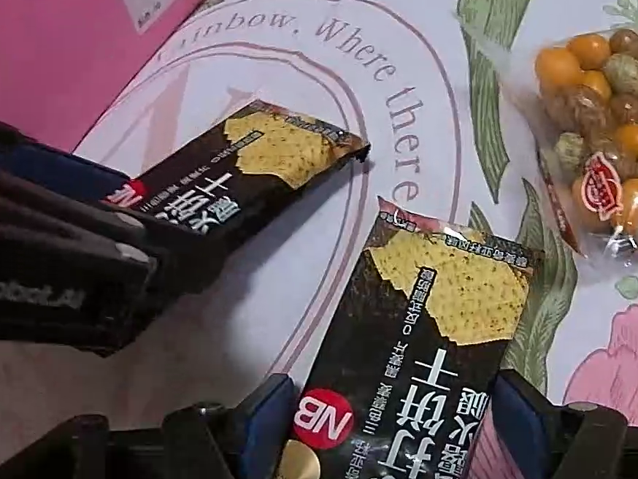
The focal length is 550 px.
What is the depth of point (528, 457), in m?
0.107
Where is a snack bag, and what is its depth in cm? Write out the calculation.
Position in the image: (423, 324)
Edges: (313, 364), (480, 420)
Size in pixels = sqrt((480 - 313)^2 + (420 - 364)^2) = 176 px
Real size ≈ 4.6 cm
Distance = focal length * real size / size in pixels = 550 * 4.6 / 176 = 14.4 cm
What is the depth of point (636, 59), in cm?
18.3
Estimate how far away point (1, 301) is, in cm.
7.0
